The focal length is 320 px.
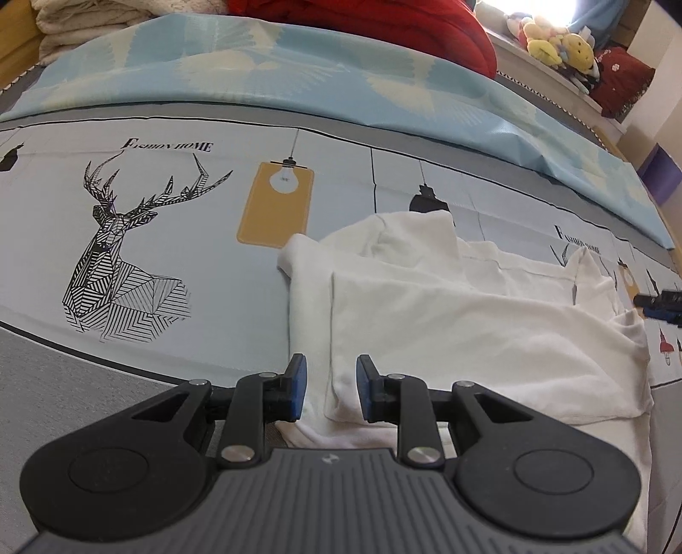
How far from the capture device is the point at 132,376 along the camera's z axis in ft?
0.61

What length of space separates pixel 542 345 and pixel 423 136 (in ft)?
1.12

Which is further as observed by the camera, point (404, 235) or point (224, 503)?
point (404, 235)

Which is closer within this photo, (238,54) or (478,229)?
(478,229)

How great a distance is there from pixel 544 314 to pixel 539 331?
21 millimetres

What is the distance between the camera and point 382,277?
24.2cm

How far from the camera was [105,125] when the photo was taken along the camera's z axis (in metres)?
0.31

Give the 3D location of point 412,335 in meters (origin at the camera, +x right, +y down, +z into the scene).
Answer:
(0.060, 0.037, 0.231)

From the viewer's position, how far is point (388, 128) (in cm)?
41.6

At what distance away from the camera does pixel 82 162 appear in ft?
0.90

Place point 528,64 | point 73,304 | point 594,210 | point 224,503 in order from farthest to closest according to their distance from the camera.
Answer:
point 528,64
point 594,210
point 73,304
point 224,503

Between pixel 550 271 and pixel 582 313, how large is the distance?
7.3 centimetres

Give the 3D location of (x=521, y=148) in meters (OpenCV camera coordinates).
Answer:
(0.334, -0.242, 0.449)

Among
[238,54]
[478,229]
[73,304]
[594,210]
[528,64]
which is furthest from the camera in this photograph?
[528,64]

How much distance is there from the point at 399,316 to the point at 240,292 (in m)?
0.12

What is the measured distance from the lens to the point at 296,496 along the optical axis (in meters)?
0.05

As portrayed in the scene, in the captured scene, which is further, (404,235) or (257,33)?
(257,33)

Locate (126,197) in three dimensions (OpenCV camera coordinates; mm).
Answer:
(-209, -89, 262)

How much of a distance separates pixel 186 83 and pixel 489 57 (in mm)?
585

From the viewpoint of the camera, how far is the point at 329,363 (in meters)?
0.19

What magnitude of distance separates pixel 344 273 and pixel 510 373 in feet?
0.55

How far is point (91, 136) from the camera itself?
0.30 m

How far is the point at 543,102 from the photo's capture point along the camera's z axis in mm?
840
